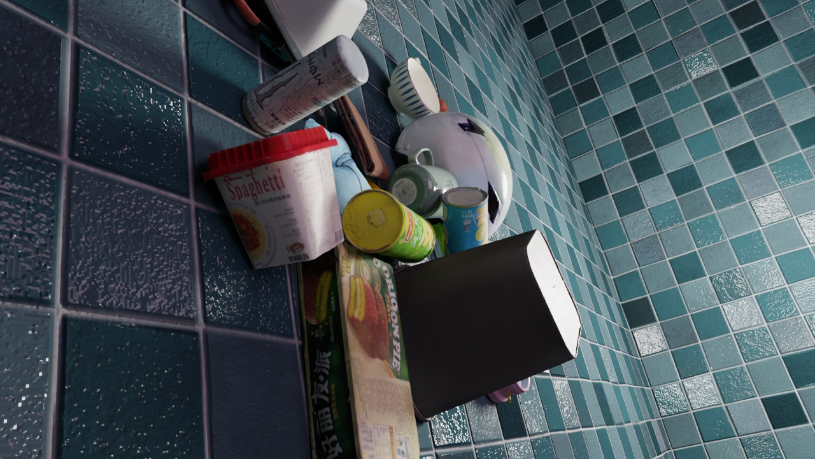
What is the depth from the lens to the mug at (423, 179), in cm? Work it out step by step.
Edge pixels: (393, 173), (442, 217)
Physical size parallel to the image plane ~ 10.2 cm
Apparent size = sqrt((442 - 393)**2 + (217 - 173)**2) = 66 px
Focal length ~ 580 px
Depth = focal length * physical size / apparent size = 580 * 10.2 / 66 = 89.6 cm
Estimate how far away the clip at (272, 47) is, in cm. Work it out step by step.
Edge pixels: (259, 33), (290, 61)
Physical size parallel to the image plane ~ 5.7 cm
Apparent size = sqrt((290 - 259)**2 + (61 - 33)**2) = 42 px
Depth = focal length * physical size / apparent size = 580 * 5.7 / 42 = 78.7 cm
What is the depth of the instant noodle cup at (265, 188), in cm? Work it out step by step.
Edge pixels: (204, 172), (337, 144)
Physical size parallel to the image plane ~ 13.9 cm
Apparent size = sqrt((337 - 204)**2 + (172 - 144)**2) = 136 px
Depth = focal length * physical size / apparent size = 580 * 13.9 / 136 = 59.3 cm
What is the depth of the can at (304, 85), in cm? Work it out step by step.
Edge pixels: (247, 121), (362, 53)
Physical size parallel to the image plane ~ 15.3 cm
Apparent size = sqrt((362 - 247)**2 + (121 - 53)**2) = 134 px
Depth = focal length * physical size / apparent size = 580 * 15.3 / 134 = 66.2 cm
